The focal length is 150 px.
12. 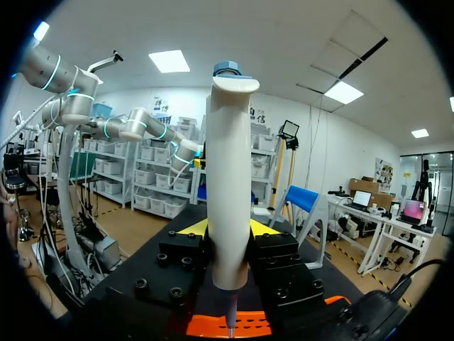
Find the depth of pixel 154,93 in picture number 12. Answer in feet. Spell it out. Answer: Nine feet.
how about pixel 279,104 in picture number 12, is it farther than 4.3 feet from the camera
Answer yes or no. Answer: Yes.
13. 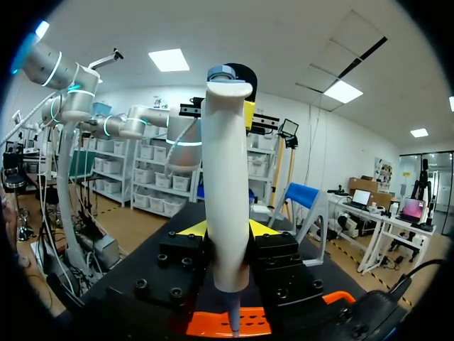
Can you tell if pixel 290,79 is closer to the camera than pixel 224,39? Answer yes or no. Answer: No.
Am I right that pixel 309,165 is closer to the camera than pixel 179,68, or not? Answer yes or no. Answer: No.
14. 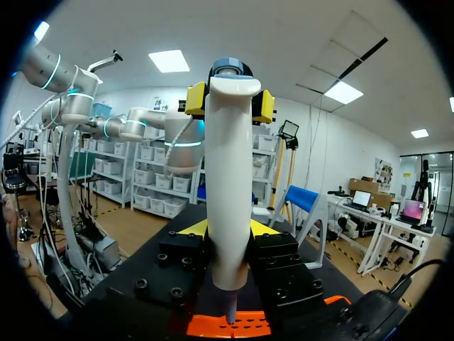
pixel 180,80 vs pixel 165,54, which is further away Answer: Pixel 180,80.
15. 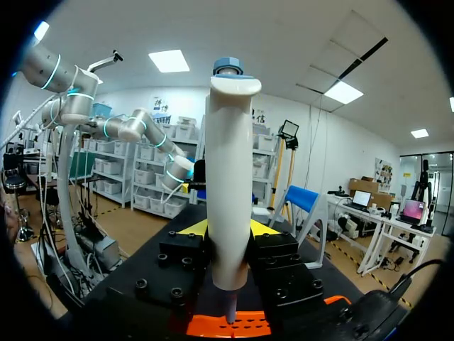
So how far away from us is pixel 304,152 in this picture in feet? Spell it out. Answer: Nine feet.
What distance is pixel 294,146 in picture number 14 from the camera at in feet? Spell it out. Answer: Seven feet.
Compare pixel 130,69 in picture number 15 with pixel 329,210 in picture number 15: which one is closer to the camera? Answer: Pixel 130,69 in picture number 15.
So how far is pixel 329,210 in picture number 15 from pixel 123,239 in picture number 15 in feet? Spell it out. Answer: Twelve feet.
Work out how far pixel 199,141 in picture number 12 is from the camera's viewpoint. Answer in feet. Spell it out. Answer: Seven feet.
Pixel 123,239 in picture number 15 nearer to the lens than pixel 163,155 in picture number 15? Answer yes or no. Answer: Yes.
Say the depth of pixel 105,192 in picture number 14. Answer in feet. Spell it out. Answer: Eight feet.
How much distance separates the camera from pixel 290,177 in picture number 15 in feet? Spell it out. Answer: Eight feet.
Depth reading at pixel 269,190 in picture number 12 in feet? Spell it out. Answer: Eight feet.
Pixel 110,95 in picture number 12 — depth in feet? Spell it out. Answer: Nine feet.
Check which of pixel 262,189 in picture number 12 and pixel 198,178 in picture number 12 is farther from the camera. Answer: Pixel 262,189 in picture number 12.
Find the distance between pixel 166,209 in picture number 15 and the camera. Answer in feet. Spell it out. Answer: Seven feet.
